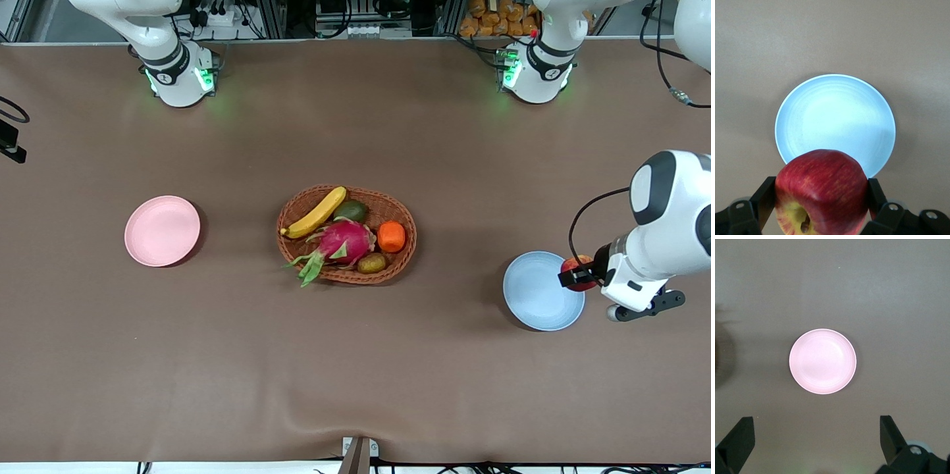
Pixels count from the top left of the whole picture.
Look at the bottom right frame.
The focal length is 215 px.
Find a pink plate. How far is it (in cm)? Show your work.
Pixel: (822, 362)
Edges: (789, 361), (856, 361)
Size in pixels = 856 - 789 = 67 px
True size: about 19.7 cm
Depth = focal length * true size / size in pixels = 215 * 19.7 / 67 = 63.2 cm
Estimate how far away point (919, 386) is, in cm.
65.9
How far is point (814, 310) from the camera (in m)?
0.631
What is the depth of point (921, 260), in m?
0.604
